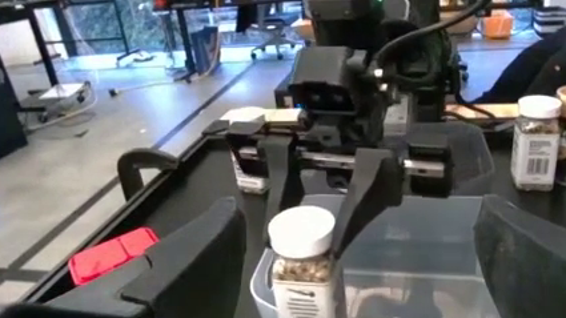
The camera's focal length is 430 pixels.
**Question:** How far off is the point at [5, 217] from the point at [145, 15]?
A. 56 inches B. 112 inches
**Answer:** B

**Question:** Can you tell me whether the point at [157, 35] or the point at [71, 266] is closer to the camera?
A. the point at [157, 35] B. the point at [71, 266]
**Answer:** B

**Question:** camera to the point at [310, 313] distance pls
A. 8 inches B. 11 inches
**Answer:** B

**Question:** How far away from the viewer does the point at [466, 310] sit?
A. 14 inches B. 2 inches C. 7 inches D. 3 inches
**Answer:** A

